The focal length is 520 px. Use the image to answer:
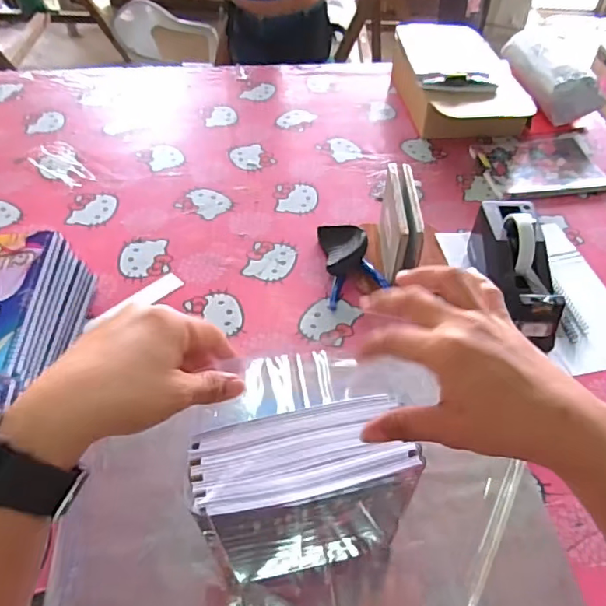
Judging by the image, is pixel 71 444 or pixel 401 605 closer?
pixel 71 444

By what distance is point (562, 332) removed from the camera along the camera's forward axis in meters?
0.66

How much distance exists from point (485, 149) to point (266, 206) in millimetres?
428

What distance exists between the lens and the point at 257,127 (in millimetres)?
1013

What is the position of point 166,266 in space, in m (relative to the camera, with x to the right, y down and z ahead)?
(-0.194, -0.052, 0.764)

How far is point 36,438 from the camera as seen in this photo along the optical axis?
0.24 metres

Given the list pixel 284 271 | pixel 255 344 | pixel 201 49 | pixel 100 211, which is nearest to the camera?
pixel 255 344

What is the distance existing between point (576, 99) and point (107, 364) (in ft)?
3.45

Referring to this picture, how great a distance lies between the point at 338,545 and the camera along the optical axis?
1.662 ft

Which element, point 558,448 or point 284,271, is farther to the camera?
point 284,271

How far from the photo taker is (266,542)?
50.3cm

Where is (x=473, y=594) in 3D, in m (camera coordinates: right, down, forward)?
(0.159, 0.271, 0.469)

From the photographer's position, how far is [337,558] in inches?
19.71

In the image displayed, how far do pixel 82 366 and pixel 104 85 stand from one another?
105.6cm

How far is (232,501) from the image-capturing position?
346mm

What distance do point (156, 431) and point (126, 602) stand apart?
0.16m

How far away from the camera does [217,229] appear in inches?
32.31

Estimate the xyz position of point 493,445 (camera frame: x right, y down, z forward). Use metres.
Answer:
(0.098, 0.073, 0.259)

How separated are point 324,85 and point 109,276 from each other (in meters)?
0.67

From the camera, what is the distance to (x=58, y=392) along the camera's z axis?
0.814ft

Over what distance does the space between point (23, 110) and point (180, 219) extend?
0.46m

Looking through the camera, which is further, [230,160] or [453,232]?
[230,160]

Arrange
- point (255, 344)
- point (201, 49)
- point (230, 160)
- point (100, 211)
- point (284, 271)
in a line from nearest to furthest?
point (255, 344) → point (284, 271) → point (100, 211) → point (230, 160) → point (201, 49)
